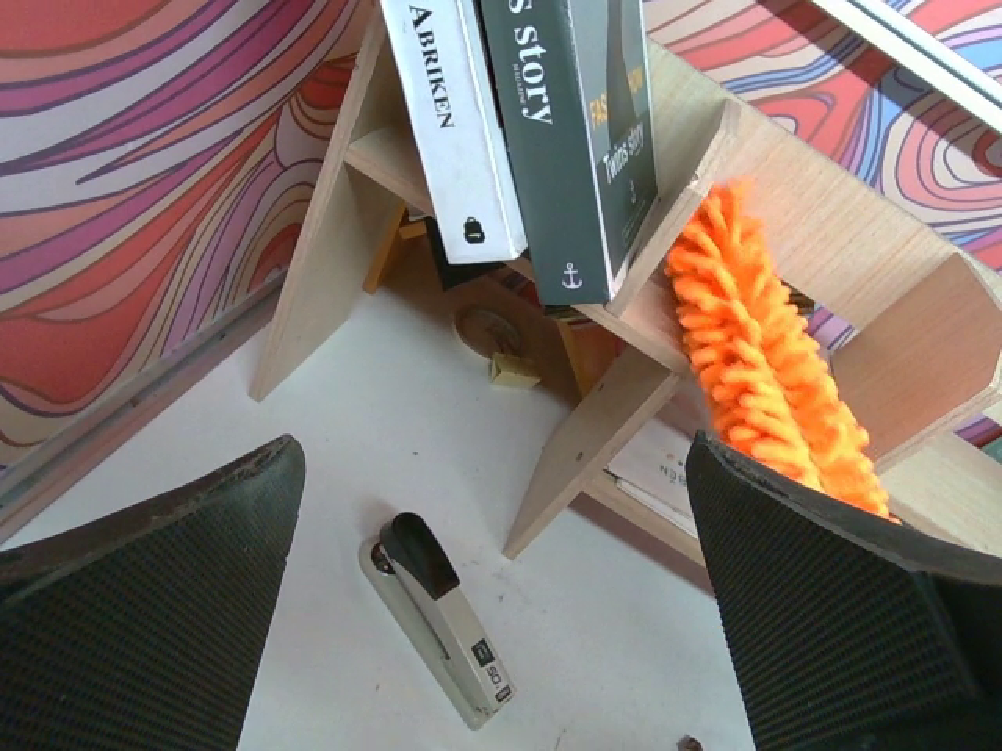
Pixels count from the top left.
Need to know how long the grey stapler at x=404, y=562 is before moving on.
It comes to about 14.1 centimetres.
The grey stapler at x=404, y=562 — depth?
Roughly 42.5 centimetres.
